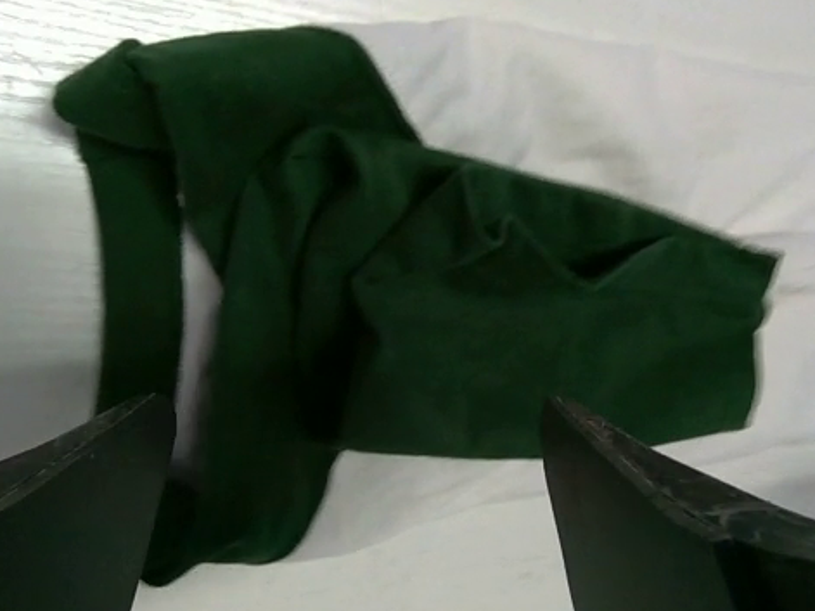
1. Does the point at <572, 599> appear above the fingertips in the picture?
No.
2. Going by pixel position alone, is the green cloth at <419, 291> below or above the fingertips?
Above.
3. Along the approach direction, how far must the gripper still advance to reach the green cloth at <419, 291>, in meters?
0.069 meters.
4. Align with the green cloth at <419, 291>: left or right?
Right.
